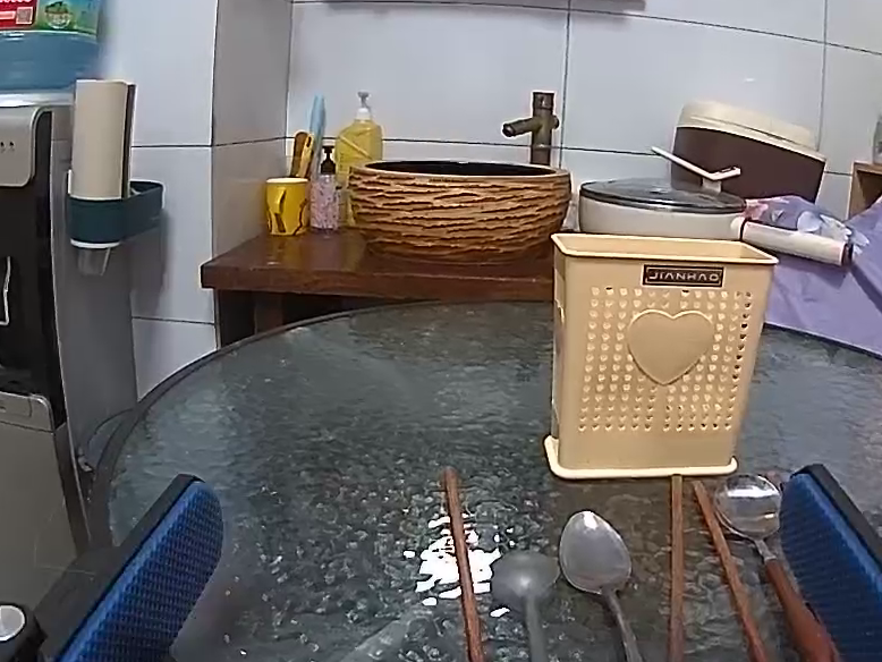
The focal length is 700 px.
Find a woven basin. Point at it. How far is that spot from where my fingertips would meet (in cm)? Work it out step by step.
Where the fingertips would meet: at (501, 456), depth ≈ 13.1 cm
Woven basin: at (420, 211), depth ≈ 106.1 cm
Ahead = object depth - fingertip depth = 106.1 - 13.1 = 93.0 cm
Right of the fingertips ≈ -12.6 cm
Down from the fingertips ≈ -13.3 cm
Straight-line distance = sqrt(ahead^2 + right^2 + down^2) = sqrt(93.0^2 + (-12.6)^2 + (-13.3)^2) = 94.8 cm
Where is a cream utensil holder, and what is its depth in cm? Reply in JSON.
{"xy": [659, 323], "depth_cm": 43.2}
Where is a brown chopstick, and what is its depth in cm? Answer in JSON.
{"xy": [450, 482], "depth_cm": 44.4}
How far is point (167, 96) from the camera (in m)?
1.03
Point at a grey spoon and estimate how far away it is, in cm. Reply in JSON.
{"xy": [595, 559], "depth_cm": 34.4}
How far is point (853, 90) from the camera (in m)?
1.44
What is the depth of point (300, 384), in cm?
59.6
